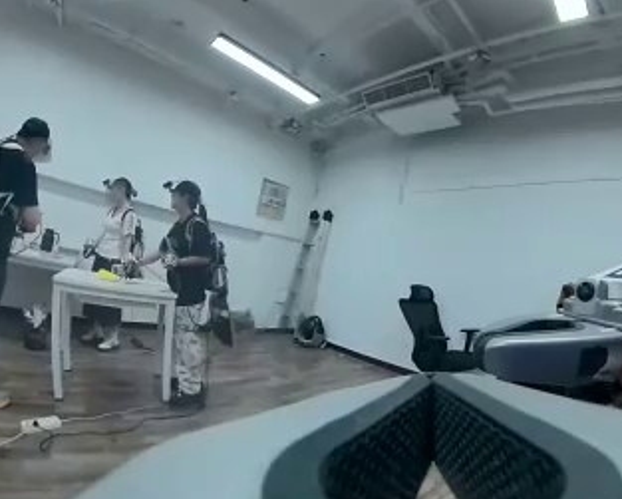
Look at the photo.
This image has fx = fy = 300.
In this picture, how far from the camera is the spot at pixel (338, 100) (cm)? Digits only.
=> 365.0
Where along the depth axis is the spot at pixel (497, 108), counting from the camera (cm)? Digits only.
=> 227.4
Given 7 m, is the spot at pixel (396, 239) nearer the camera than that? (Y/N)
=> Y
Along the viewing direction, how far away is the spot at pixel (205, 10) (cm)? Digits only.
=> 253.6
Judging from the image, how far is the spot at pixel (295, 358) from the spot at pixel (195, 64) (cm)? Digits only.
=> 363.8
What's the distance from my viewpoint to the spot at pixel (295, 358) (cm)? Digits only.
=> 357.5
